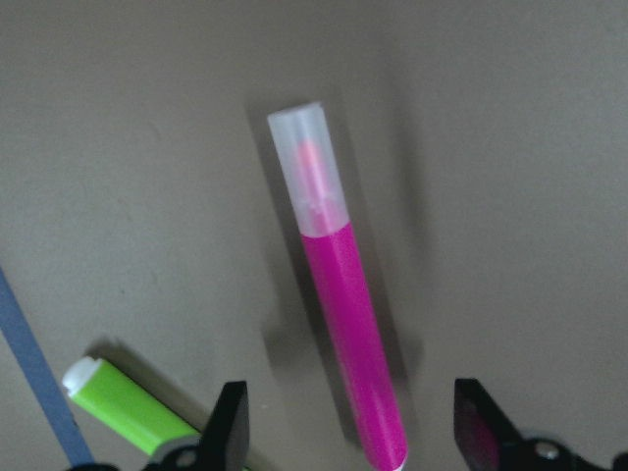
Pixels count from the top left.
**Question:** Which sits further from the lens, point column 545, row 53 or point column 391, row 437? Reply in plain English.
**Answer:** The more distant is point column 391, row 437.

**Question:** Find the distance between the pink pen seen at column 348, row 325 and the camera. (in centimetres) Reply in plain English.
**Answer:** Close to 14.3 cm.

**Question:** Is point column 447, row 85 further back in the scene than point column 578, row 353? (Y/N)
**Answer:** N.

**Question:** Is point column 526, row 422 further away from the camera than point column 481, row 144? (Y/N)
**Answer:** Y.

**Question:** How far is point column 149, row 78 from where the picture was taken? (in centimetres) Reply in plain English.
**Answer:** About 12.7 cm.

